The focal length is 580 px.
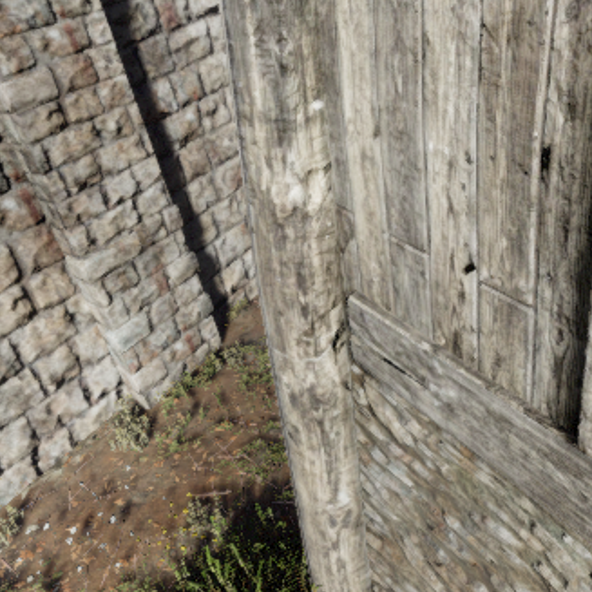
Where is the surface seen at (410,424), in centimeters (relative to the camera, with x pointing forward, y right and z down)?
(318, 58, 62)

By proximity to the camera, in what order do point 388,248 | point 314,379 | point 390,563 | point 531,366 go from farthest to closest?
point 390,563, point 314,379, point 388,248, point 531,366

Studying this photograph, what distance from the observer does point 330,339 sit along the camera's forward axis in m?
3.26

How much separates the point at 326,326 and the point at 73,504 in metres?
4.60

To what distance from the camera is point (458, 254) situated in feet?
7.47

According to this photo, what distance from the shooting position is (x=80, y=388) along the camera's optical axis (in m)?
7.07

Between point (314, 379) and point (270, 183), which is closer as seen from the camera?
point (270, 183)

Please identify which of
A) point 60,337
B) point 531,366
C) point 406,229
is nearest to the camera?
point 531,366

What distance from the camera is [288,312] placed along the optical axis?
3.12m

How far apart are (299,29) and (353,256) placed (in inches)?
45.2

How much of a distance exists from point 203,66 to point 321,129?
516 centimetres

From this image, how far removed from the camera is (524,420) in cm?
233

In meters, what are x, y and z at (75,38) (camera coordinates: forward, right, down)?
(5.33, -2.21, -2.56)

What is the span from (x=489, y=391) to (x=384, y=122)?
3.76ft

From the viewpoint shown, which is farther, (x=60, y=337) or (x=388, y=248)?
(x=60, y=337)

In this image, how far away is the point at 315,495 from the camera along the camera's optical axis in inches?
157

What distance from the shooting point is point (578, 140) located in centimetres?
165

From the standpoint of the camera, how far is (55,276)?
6.38 metres

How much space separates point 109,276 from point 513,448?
5009 millimetres

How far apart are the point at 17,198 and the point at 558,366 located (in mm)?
5423

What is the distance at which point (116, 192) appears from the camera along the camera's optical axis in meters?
6.20

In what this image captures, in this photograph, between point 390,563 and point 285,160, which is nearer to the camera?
point 285,160

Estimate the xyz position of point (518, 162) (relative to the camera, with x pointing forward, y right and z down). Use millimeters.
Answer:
(1847, 719, -442)
